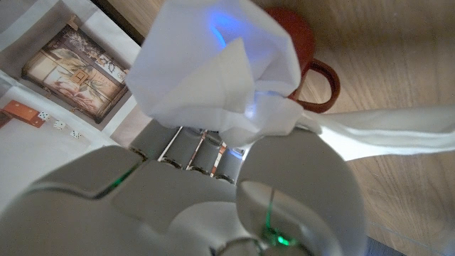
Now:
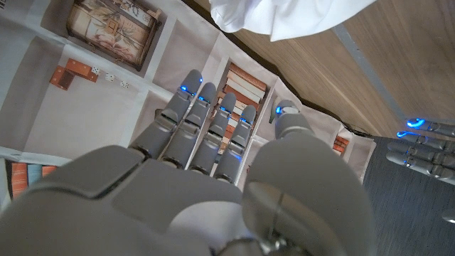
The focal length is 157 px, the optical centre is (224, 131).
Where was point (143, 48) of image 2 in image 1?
[110, 102]
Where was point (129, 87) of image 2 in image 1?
[80, 138]
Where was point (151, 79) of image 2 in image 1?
[110, 134]
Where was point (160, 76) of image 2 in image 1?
[121, 132]
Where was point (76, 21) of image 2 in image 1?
[37, 66]
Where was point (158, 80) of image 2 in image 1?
[118, 136]
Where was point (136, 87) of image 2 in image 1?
[89, 140]
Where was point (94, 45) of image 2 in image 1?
[52, 91]
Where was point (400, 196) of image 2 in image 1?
out of view
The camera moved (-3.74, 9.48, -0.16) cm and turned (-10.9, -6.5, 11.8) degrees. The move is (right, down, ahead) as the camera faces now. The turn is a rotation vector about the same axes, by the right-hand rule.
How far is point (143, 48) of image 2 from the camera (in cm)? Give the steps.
Match in image 1: (110, 102)
Lens distortion: small, but non-square pixels can throw off triangulation
Depth by eye ~ 34.6 cm
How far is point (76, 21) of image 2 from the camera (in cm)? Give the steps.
Match in image 1: (37, 66)
Lens distortion: small, but non-square pixels can throw off triangulation
Depth by eye ~ 28.8 cm
